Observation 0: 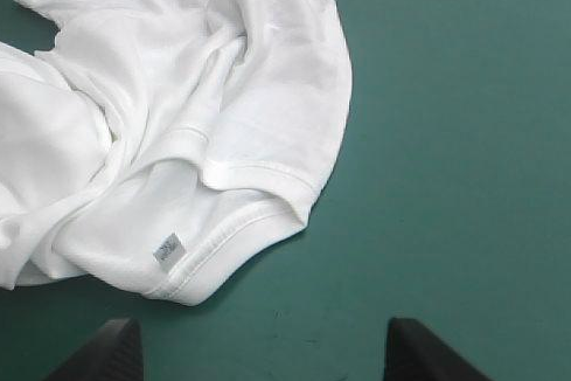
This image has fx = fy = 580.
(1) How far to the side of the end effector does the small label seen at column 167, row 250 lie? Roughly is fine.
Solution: Left 5cm
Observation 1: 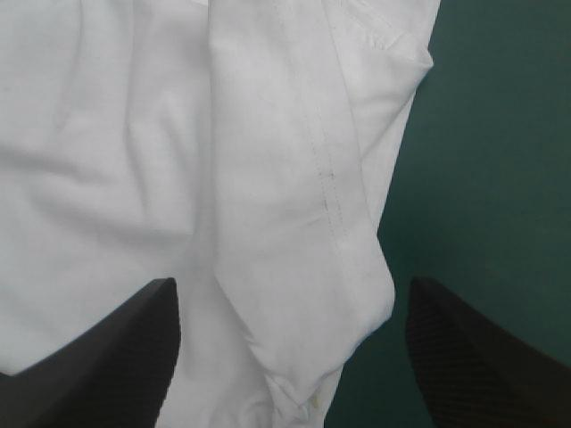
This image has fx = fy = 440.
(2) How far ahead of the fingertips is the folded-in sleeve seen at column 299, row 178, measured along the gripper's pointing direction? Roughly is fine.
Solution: 12cm
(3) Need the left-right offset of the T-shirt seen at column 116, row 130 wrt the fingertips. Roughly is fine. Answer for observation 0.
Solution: Left 9cm
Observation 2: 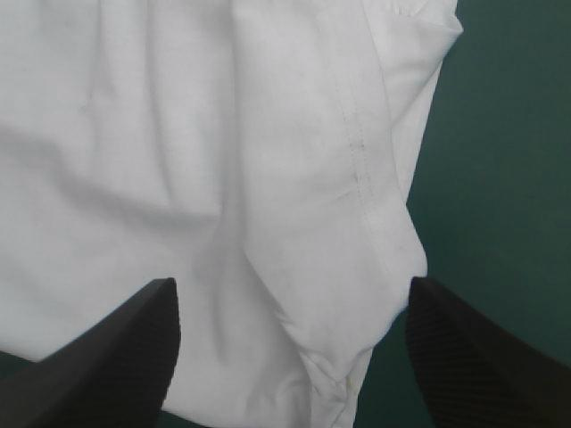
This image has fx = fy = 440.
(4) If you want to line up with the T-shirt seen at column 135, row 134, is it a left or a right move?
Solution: Left
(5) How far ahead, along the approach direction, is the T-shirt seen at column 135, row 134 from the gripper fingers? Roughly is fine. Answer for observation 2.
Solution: 14cm
